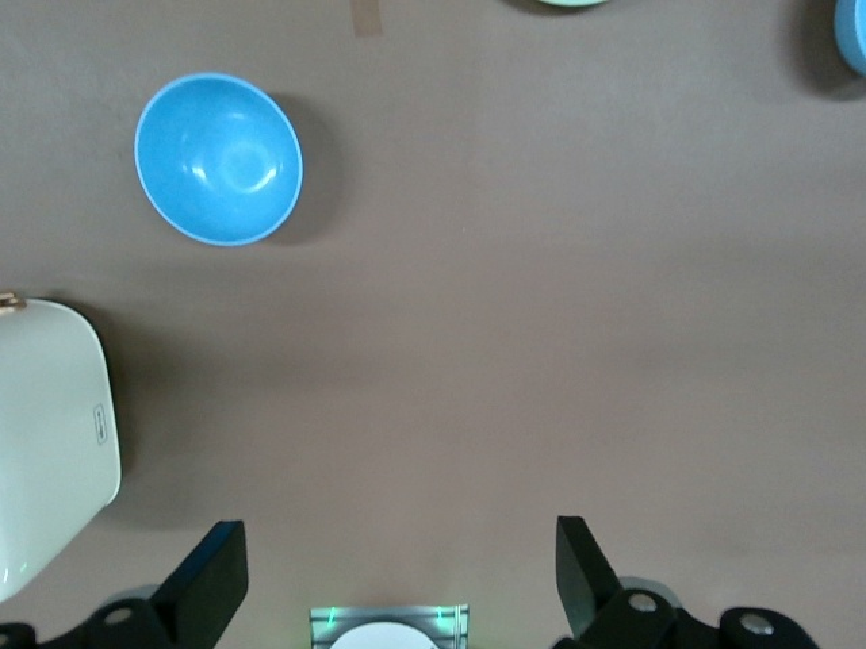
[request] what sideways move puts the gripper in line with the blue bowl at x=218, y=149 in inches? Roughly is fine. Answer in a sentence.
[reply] The arm's lateral step to align the jaws with the blue bowl at x=218, y=149 is 7 in to the left.
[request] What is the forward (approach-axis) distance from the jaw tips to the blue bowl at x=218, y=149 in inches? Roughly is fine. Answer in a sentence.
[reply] Looking down the gripper's axis, the fingertips are behind the blue bowl at x=218, y=149 by 13 in.
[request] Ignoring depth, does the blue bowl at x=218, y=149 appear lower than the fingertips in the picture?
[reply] No.
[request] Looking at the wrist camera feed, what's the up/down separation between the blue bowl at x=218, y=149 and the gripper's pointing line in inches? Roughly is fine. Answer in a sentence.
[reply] In the end effector frame, the vertical misalignment between the approach axis and the blue bowl at x=218, y=149 is 8 in up.
